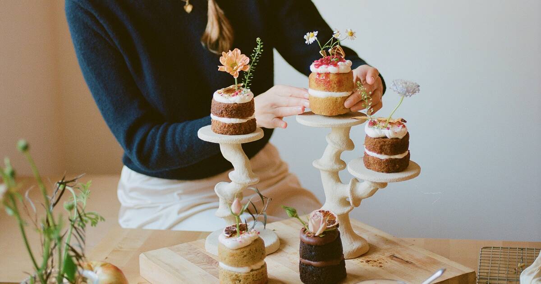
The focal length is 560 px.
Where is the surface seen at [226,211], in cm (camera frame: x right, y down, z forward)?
(-9, 14, 114)

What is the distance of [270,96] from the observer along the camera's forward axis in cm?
116

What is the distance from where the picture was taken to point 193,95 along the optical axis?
4.98 ft

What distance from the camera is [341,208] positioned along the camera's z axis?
3.63ft

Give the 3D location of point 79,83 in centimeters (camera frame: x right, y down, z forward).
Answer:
(-97, -30, 282)

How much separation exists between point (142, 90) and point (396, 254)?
0.78 m

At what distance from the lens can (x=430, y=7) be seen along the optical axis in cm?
238

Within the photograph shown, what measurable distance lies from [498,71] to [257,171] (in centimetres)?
133

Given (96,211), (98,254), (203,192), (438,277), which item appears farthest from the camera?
(96,211)

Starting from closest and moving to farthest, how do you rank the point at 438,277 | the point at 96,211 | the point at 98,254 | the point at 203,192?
the point at 438,277, the point at 98,254, the point at 203,192, the point at 96,211

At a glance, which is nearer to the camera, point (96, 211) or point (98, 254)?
point (98, 254)

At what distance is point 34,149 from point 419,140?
1790 mm

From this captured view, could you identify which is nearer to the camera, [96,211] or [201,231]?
[201,231]

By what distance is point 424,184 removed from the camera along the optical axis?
250 centimetres

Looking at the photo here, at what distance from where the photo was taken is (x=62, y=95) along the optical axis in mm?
2830

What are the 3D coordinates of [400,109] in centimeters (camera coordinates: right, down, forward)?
(59, -15, 254)

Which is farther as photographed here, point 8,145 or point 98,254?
point 8,145

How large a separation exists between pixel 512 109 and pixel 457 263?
4.89ft

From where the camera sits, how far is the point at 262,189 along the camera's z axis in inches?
60.8

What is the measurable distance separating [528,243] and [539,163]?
50.6 inches

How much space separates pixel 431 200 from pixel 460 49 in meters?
0.67

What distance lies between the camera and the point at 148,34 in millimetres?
1446

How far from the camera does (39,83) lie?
2650mm
